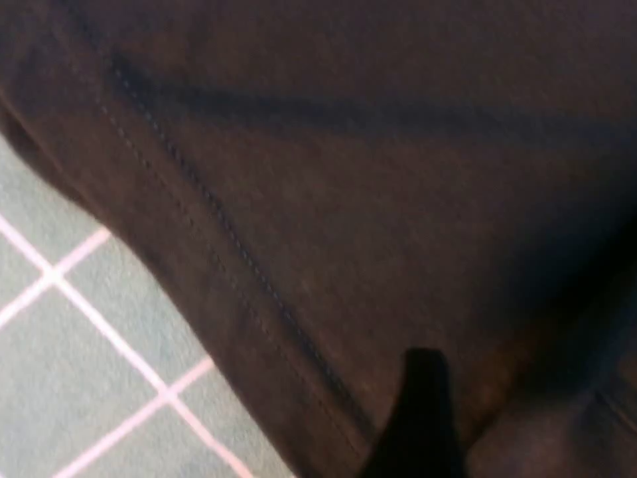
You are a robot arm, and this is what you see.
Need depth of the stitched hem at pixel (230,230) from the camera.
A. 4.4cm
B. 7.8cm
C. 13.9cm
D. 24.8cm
C
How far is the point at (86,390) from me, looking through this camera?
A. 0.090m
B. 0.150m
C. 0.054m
B
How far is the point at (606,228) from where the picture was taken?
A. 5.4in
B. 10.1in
A
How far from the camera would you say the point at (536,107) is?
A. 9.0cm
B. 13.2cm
B
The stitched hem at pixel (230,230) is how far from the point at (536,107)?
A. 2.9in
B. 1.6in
A
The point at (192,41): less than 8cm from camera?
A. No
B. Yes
A
